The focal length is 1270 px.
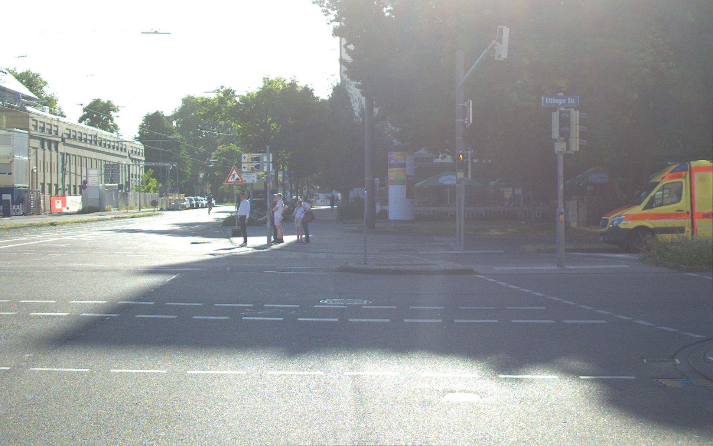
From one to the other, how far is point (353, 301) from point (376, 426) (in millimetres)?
10229

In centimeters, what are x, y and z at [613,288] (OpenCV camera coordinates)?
(430, 116, 2111)

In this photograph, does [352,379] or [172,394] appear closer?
[172,394]

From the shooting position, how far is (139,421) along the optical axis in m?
8.91

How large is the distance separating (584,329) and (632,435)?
7.04 meters

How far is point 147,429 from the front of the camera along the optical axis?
339 inches

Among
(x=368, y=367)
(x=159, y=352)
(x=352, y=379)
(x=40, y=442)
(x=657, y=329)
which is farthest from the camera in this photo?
(x=657, y=329)

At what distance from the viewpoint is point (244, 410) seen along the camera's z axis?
371 inches

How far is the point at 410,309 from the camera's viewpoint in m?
18.0

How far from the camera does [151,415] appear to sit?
9.34 meters

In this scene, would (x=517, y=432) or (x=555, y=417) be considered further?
(x=555, y=417)

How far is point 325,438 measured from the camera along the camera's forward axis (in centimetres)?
832

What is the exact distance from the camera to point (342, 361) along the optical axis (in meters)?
12.4

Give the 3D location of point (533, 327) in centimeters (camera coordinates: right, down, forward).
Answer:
(222, 135, 1579)

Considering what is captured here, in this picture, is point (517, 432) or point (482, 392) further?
point (482, 392)

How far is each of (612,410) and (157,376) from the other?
157 inches

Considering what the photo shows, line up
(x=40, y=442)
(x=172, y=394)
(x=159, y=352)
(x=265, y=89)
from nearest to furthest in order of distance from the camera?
(x=40, y=442) → (x=172, y=394) → (x=159, y=352) → (x=265, y=89)

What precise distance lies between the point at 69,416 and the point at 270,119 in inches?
2678

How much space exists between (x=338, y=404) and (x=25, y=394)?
8.14ft

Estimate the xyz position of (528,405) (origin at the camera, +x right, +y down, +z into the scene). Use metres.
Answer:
(1.35, 1.44, 9.88)

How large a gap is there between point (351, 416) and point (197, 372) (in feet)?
8.18

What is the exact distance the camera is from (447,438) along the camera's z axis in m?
8.49

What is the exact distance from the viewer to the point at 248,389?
10.5 m
